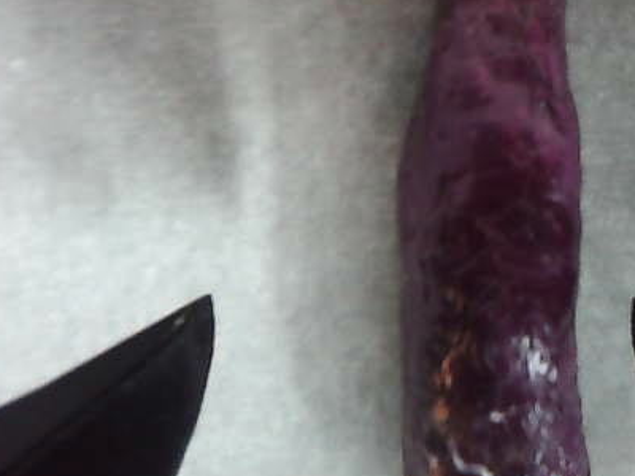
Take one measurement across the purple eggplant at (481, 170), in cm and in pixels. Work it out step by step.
Real size ~ 3.4 cm
Opposite edges: (399, 172), (580, 169)
Size in pixels = sqrt((580 - 399)**2 + (172 - 169)**2) = 181 px
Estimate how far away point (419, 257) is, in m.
0.130
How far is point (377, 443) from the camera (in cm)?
18.2
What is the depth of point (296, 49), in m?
0.150
